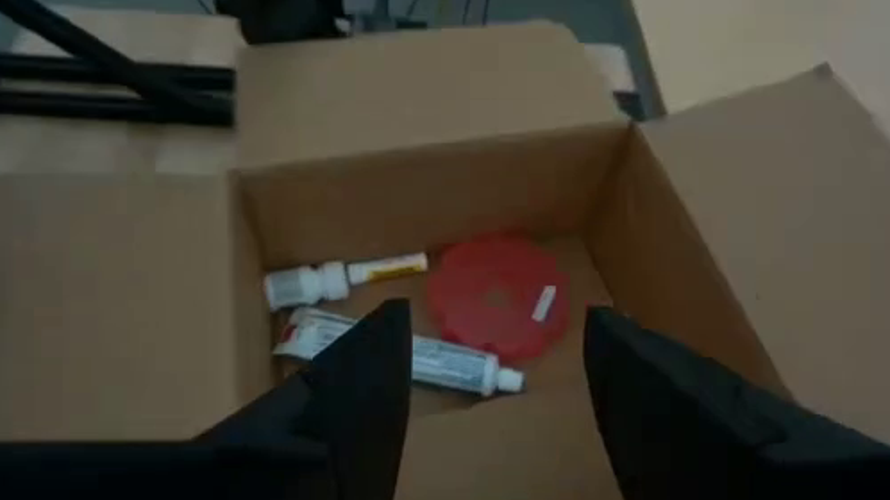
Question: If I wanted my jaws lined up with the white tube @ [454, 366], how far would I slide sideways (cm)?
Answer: Left: 0.4 cm.

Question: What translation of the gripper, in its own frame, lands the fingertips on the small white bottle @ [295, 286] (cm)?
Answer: Left: 14.1 cm, then down: 16.9 cm, then forward: 35.5 cm.

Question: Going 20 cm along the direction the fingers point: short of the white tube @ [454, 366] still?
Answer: Yes.

